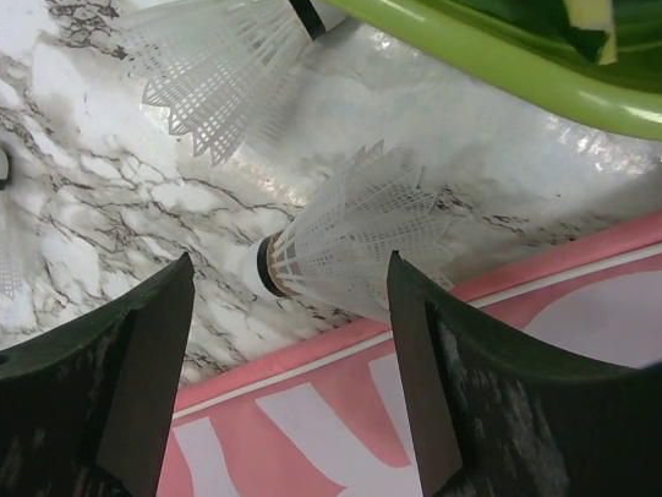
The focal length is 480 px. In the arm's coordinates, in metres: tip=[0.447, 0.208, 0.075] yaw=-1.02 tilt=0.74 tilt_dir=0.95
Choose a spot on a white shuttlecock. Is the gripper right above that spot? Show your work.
White shuttlecock: at (372, 209)
Spot straight below the gripper: (324, 239)
Gap right in the image ≈ 0.015 m
Gap up in the image ≈ 0.009 m
Image right, in the arm's axes = (cos(yaw), sin(yaw)) = (cos(-1.02), sin(-1.02)) = (0.523, -0.852)
Image up, in the arm's axes = (-sin(yaw), cos(yaw)) = (0.852, 0.523)
Move = gap right · image right + gap up · image up = 0.015 · (0.523, -0.852) + 0.009 · (0.852, 0.523) = (0.016, -0.008) m
Goal = tip + move = (0.447, 0.208) + (0.016, -0.008) = (0.463, 0.200) m
Distance to move = √(0.016² + (-0.008)²) = 0.018 m
Lined up (within 0.02 m)? 0.018 < 0.02, so yes
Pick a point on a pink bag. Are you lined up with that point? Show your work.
Pink bag: at (307, 420)
Spot straight below the gripper: (324, 239)
Gap right in the image ≈ -0.008 m
Gap up in the image ≈ -0.081 m
Image right, in the arm's axes = (cos(yaw), sin(yaw)) = (cos(-1.02), sin(-1.02)) = (0.523, -0.852)
Image up, in the arm's axes = (-sin(yaw), cos(yaw)) = (0.852, 0.523)
Move = gap right · image right + gap up · image up = -0.008 · (0.523, -0.852) + (-0.081) · (0.852, 0.523) = (-0.073, -0.036) m
Goal = tip + move = (0.447, 0.208) + (-0.073, -0.036) = (0.374, 0.172) m
Distance to move = √((-0.073)² + (-0.036)²) = 0.081 m
Lined up (within 0.02 m)? 0.081 ≥ 0.02, so no
